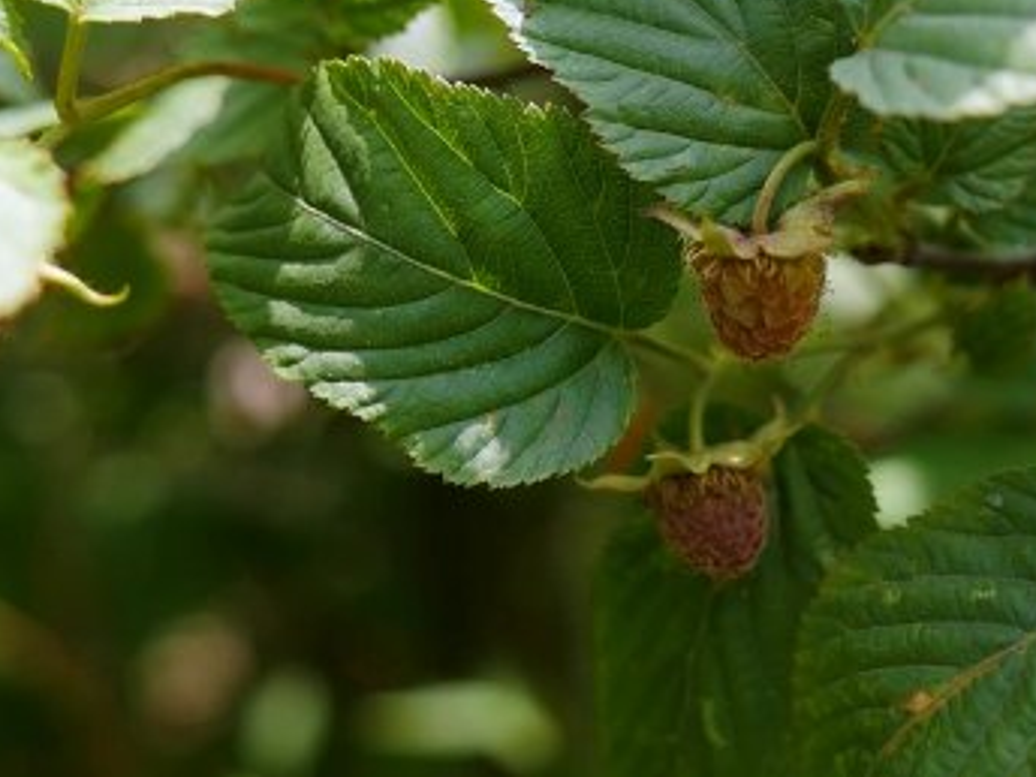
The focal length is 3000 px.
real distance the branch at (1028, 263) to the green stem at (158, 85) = 11.8 centimetres
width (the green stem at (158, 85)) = 0.2 centimetres
